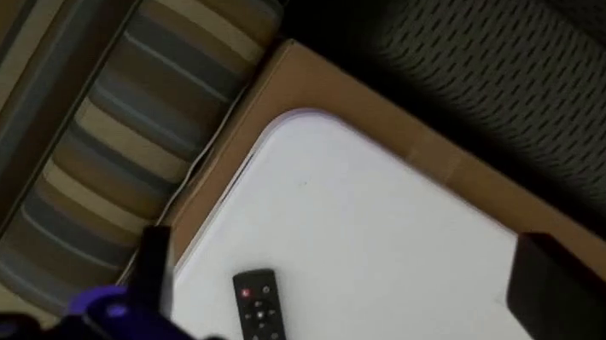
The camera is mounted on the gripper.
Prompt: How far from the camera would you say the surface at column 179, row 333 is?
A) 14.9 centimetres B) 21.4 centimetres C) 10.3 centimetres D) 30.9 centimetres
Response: C

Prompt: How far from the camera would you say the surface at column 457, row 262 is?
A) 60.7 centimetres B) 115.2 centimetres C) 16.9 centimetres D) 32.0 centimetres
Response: A

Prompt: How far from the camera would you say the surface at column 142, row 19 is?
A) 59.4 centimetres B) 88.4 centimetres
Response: A

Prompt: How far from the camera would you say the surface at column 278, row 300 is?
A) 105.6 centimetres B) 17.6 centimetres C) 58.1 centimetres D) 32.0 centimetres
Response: C

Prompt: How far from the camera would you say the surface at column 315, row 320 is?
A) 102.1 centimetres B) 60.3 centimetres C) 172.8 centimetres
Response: B

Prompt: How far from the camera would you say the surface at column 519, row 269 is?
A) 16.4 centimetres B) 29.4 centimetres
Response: A

